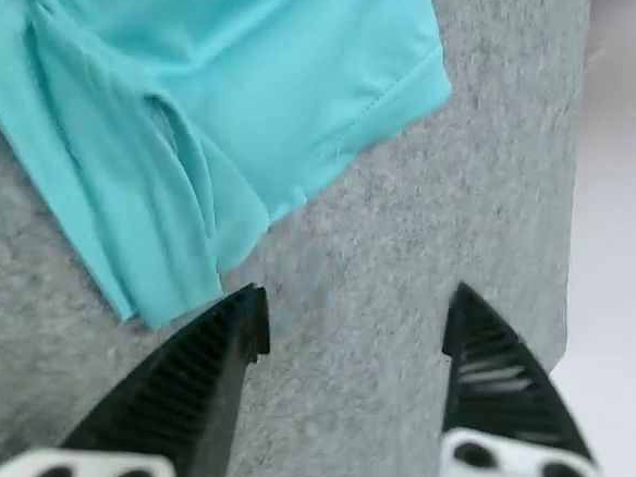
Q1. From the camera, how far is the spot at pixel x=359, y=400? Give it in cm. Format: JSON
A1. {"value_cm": 34.0}

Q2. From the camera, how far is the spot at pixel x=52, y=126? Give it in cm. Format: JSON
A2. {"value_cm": 16.2}

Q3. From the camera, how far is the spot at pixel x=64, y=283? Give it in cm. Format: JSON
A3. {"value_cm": 17.8}

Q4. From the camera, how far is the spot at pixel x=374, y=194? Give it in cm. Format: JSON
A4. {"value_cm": 28.4}

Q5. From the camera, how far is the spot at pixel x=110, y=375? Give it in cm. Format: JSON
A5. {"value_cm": 20.2}

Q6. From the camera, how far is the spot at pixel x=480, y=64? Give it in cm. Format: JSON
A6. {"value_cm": 31.8}

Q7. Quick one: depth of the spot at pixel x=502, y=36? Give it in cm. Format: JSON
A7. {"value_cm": 32.5}

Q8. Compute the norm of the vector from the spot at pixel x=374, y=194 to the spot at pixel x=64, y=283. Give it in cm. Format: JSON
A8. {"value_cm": 16.9}

